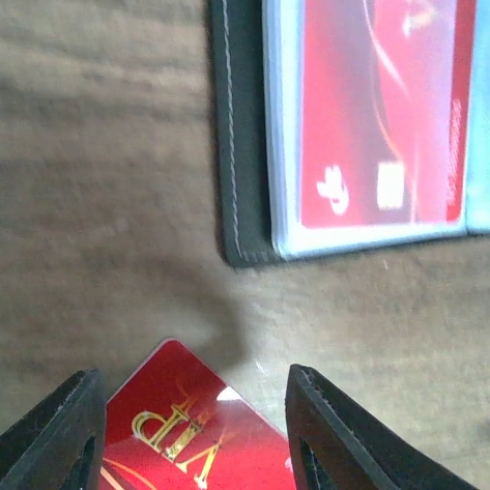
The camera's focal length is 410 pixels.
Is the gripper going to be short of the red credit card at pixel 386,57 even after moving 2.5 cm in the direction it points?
Yes.
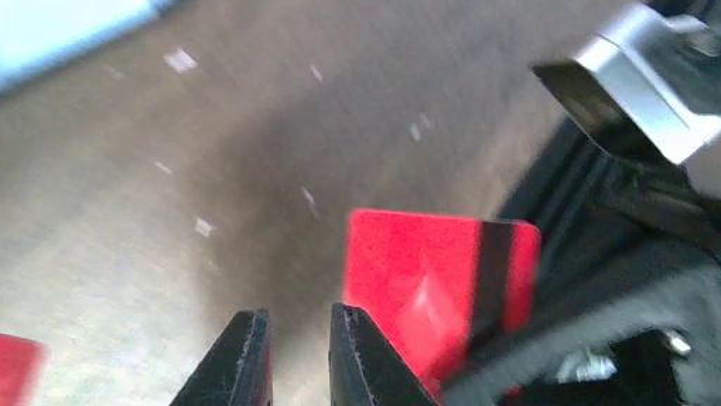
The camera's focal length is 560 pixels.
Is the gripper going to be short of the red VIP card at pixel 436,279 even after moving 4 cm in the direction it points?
Yes.
